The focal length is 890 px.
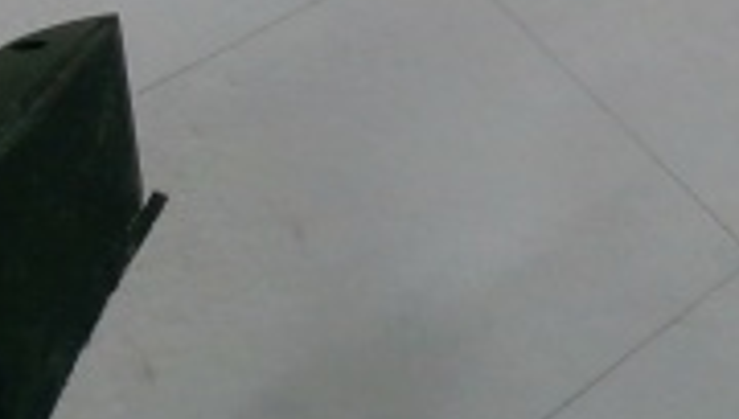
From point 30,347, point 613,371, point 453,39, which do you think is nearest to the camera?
point 30,347

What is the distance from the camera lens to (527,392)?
138 mm

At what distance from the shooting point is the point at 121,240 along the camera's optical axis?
10.4 cm

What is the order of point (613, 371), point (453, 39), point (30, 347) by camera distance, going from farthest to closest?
point (453, 39)
point (613, 371)
point (30, 347)

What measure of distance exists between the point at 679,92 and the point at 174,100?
0.311 feet

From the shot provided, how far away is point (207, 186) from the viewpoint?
157 millimetres

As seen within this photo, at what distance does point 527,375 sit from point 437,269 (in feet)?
0.07

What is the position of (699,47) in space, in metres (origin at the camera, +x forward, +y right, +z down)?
(0.169, 0.065, -0.032)

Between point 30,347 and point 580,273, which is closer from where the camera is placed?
point 30,347

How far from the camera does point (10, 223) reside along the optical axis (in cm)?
7.9

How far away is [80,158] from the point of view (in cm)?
9.1

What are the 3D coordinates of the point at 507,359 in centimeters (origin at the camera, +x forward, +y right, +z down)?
(14.0, 2.2, 2.3)

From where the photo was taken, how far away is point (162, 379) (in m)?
0.14

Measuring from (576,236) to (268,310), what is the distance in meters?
0.05

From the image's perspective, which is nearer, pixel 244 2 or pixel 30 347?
pixel 30 347

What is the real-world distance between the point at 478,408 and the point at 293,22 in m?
0.08

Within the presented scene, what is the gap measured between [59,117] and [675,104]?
0.12 metres

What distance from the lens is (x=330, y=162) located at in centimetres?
15.9

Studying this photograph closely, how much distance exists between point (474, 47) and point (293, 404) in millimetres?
76

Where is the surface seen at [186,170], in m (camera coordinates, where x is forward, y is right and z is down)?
(0.159, -0.032, -0.007)

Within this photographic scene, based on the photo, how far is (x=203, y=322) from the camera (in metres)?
0.14

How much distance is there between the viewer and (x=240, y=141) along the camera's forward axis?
16.1 centimetres
